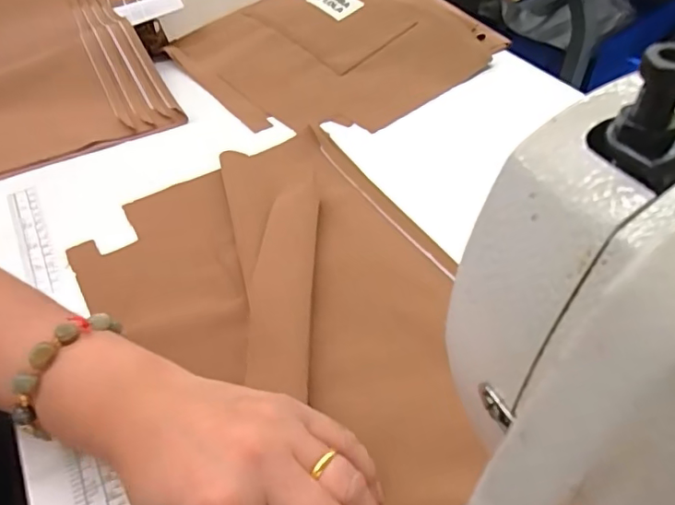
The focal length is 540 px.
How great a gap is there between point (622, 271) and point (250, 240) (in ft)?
1.032

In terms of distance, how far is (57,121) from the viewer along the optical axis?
511mm

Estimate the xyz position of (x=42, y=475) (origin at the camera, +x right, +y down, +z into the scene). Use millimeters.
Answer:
(-156, 118, 287)

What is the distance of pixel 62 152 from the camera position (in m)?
0.483

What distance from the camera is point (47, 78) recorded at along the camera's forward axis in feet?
1.762

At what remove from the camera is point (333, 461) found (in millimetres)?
241

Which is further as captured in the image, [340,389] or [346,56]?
[346,56]

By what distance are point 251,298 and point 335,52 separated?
324mm

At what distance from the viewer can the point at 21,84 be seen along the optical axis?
0.533 meters

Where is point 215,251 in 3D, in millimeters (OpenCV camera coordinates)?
(-87, -1, 385)

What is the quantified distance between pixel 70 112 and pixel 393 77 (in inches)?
12.32

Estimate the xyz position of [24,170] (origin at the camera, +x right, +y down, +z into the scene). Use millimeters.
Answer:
(-270, -71, 466)

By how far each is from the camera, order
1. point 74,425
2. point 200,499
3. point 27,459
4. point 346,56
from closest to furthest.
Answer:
point 200,499
point 74,425
point 27,459
point 346,56

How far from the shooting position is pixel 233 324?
34.6 cm

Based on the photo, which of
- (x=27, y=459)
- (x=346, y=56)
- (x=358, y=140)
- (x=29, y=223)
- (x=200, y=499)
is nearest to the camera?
(x=200, y=499)

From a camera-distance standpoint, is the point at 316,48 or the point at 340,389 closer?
the point at 340,389

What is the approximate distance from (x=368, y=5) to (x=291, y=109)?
0.558 feet

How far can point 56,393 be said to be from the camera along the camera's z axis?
10.38 inches

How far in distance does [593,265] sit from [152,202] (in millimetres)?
391

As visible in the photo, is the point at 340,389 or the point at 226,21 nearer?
the point at 340,389

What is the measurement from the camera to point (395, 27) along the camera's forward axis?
57.3cm

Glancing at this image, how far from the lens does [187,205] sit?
16.77 inches

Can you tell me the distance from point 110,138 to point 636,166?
0.483 meters
